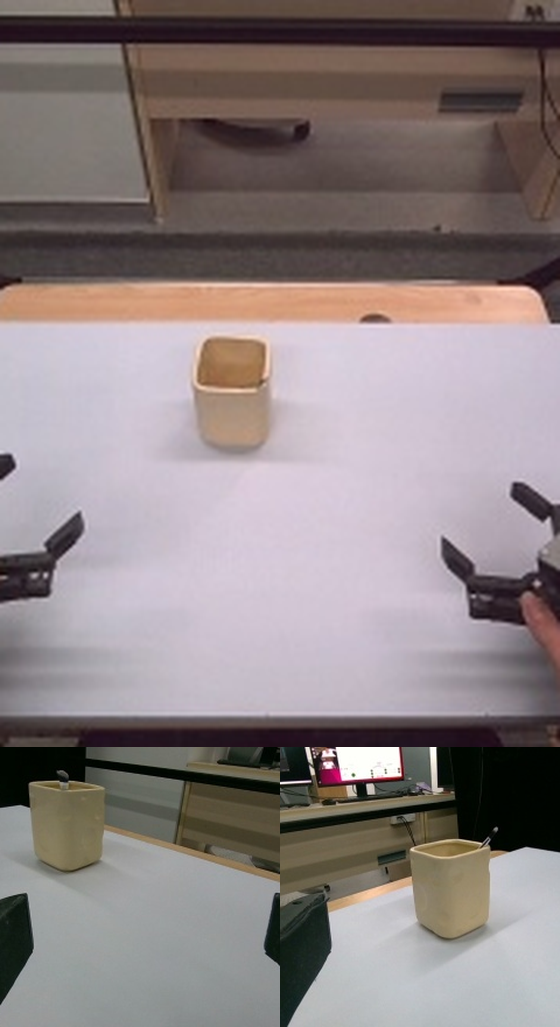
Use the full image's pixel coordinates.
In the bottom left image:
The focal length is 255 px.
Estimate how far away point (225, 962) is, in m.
0.22
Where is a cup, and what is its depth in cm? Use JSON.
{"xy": [68, 823], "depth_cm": 31.5}
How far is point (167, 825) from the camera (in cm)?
156.6
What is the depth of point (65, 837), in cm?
32.4
